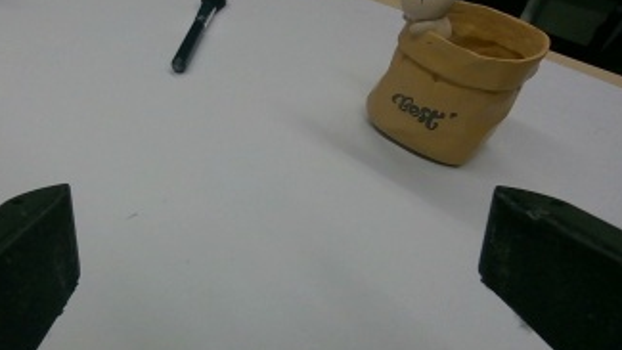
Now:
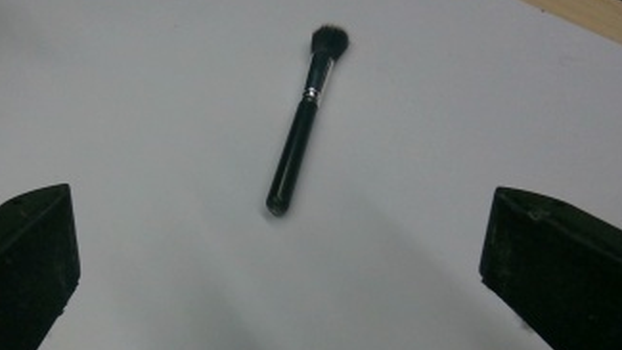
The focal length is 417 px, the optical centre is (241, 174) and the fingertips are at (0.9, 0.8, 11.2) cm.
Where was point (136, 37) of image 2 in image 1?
out of view
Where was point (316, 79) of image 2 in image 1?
[203, 14]
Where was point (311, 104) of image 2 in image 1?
[199, 23]
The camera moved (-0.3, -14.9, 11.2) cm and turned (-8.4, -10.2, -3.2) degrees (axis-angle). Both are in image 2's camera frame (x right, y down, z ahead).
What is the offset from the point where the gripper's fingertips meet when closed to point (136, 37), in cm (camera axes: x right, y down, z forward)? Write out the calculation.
Same point in image 1: out of view, so can't triangulate
Estimated depth: about 30.3 cm
Right of the camera = (x - centre x) * depth / focal length = (136 - 241) * 30.3 / 417 = -7.6 cm
Down from the camera = (y - centre y) * depth / focal length = (37 - 174) * 30.3 / 417 = -10.0 cm
From the fingertips = (right, down, depth) - fingertips = (-7.6, -10.0, 30.3) - (0.9, 0.8, 11.2) = (-8.5, -10.8, 19.1) cm
If I closed now, would that point be between the fingertips? no
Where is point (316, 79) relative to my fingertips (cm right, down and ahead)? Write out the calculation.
Same point in image 1: (203, 14)
Lens distortion: small
With the camera's turn undone = (203, 14) rotated by (8.4, 10.2, 3.2) degrees = (289, -61)
Parallax in y = -61 - 79 = -140 px
Pixels from centre = -61 - 174 = -235 px
Depth = (focal length * move down - pixels from centre * move ahead) / parallax = (417 * (-14.9) - (-235) * 11.2) / (-140) = (-6213.3 - (-2632)) / (-140) = -3581.3 / (-140) = 25.6 cm
Right of the camera = (x - centre x) * depth / focal length = (316 - 241) * 25.6 / 417 = 4.6 cm
Down from the camera = (y - centre y) * depth / focal length = (79 - 174) * 25.6 / 417 = -5.8 cm
From the fingertips = (right, down, depth) - fingertips = (4.6, -5.8, 25.6) - (0.9, 0.8, 11.2) = (3.7, -6.6, 14.4) cm
If I closed now, would that point be between the fingertips? no
